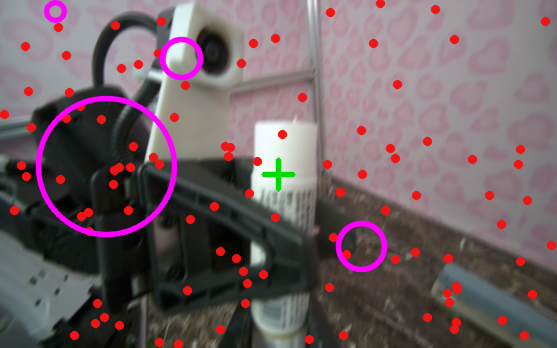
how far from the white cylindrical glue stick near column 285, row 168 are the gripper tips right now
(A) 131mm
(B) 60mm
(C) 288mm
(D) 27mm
B
